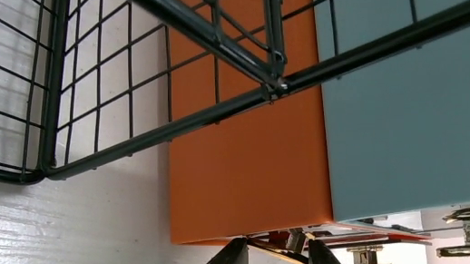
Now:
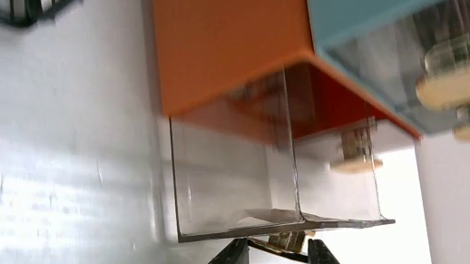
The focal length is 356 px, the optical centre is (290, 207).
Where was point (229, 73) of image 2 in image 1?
[242, 223]
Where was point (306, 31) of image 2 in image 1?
[326, 201]
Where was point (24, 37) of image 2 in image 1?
[34, 188]
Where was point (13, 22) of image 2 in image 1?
[21, 178]
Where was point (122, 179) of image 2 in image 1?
out of view
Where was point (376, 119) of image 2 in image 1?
[390, 238]
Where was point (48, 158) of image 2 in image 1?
out of view
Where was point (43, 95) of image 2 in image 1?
[46, 247]
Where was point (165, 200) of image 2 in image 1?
out of view
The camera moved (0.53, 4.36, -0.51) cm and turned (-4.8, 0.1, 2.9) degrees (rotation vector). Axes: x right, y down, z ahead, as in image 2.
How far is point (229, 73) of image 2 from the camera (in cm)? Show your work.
Match in image 1: (242, 223)
Lens distortion: small
Corrected for the turn = (242, 223) rotated by (4.8, -0.1, -2.9) degrees = (242, 196)
Disparity in y = 196 - 73 = 123 px
Pixels from centre = 196 - 207 = -11 px
Depth = (focal length * move down - pixels from centre * move ahead) / disparity = (356 * 4.36 - (-11) * (-0.51)) / 123 = (1552.16 - 5.61) / 123 = 1546.55 / 123 = 12.6 cm
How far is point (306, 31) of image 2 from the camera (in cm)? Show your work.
Match in image 1: (326, 201)
Lens distortion: small
Corrected for the turn = (326, 201) rotated by (4.8, -0.1, -2.9) degrees = (324, 169)
Disparity in y = 169 - 31 = 138 px
Pixels from centre = 169 - 207 = -38 px
Depth = (focal length * move down - pixels from centre * move ahead) / disparity = (356 * 4.36 - (-38) * (-0.51)) / 138 = (1552.16 - 19.38) / 138 = 1532.78 / 138 = 11.1 cm
